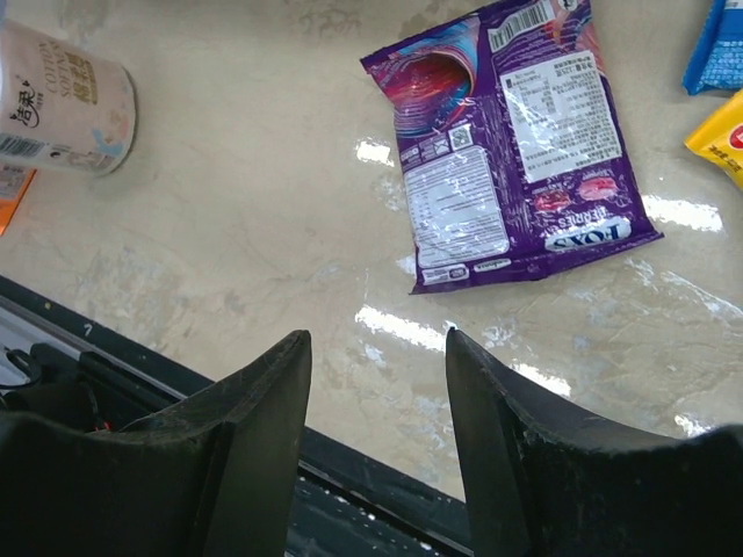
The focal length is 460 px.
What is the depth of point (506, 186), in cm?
25.3
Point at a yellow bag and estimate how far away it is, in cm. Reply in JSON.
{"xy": [715, 142], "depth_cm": 21.5}
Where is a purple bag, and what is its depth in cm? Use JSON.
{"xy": [523, 186], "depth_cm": 25.0}
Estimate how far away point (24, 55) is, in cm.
33.4
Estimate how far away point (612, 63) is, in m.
0.250
